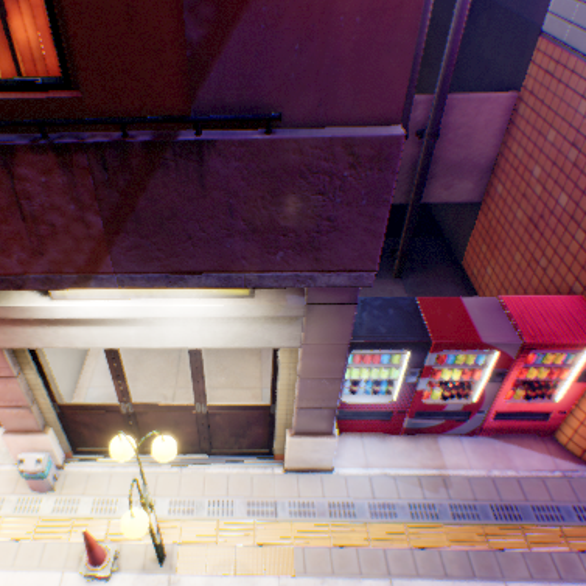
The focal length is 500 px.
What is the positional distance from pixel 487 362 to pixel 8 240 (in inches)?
241

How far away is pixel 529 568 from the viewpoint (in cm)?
657

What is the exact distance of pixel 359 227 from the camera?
3.62m

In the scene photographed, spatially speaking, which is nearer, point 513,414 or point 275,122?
point 275,122

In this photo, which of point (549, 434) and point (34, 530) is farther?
point (549, 434)

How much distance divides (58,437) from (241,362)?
3.35 metres

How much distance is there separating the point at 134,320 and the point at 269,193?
2.59 m

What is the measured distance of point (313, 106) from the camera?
317cm

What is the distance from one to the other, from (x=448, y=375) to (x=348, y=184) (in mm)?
4607

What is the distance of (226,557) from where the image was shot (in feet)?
20.5

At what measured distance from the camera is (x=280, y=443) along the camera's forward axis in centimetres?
710

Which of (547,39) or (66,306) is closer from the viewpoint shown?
(66,306)

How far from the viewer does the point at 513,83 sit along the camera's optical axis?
933 centimetres

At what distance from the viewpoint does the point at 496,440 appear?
8.01 metres

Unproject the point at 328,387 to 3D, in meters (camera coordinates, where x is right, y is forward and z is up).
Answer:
(0.40, 6.18, -1.17)

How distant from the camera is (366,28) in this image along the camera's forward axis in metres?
2.92

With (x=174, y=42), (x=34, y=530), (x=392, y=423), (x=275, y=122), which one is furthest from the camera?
(x=392, y=423)

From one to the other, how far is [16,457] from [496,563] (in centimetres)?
666

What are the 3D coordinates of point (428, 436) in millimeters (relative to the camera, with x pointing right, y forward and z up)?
(2024, 7977, -2222)

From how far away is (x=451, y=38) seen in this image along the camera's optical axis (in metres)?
8.10

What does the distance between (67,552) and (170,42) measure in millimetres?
6154

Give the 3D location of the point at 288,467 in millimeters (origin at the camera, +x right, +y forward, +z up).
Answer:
(-106, 7221, -2545)

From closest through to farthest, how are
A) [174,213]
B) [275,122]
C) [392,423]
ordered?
[275,122] → [174,213] → [392,423]
